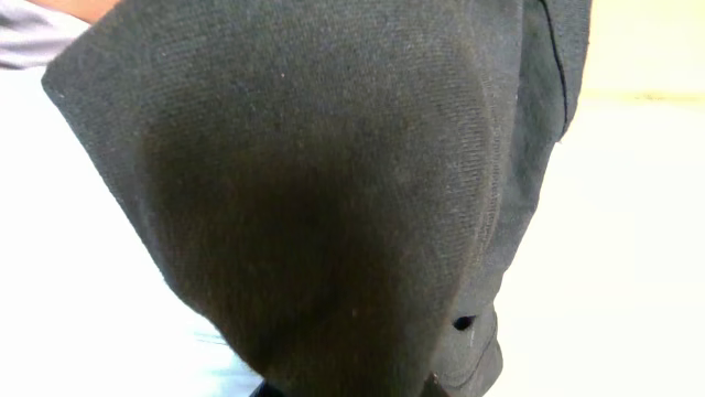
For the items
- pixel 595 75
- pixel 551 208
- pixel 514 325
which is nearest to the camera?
pixel 514 325

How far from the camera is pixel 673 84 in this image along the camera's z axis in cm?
35.1

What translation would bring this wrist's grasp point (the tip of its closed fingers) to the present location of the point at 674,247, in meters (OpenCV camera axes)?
(0.284, 0.009, 0.217)

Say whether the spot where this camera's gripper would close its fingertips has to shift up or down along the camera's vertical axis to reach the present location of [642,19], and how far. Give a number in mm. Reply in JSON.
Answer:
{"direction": "up", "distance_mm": 222}

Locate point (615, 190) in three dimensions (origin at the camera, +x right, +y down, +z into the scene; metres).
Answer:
(0.238, -0.008, 0.323)

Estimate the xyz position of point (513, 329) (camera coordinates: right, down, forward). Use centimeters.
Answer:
(13.1, 10.6, 29.1)

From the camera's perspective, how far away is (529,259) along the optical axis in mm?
305

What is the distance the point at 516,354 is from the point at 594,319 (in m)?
0.07

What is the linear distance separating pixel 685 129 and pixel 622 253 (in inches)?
5.71

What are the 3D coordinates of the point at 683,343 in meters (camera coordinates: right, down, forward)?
(0.272, 0.119, 0.293)

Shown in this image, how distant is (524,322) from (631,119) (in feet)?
0.73

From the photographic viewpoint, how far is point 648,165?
0.33 metres

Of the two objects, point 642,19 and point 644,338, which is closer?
point 644,338

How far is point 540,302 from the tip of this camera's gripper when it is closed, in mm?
260

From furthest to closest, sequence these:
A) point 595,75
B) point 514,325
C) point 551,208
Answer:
1. point 595,75
2. point 551,208
3. point 514,325

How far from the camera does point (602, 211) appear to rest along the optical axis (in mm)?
318

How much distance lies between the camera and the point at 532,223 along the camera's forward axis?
31.3 cm

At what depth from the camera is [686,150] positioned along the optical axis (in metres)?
0.34

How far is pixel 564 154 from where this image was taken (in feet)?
1.08

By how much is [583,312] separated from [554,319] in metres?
0.03

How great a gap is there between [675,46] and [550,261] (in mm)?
270

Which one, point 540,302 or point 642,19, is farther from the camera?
point 642,19

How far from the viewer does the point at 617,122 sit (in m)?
0.34

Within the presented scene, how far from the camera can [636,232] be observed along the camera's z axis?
314 millimetres

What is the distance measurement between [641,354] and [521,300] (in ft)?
0.34
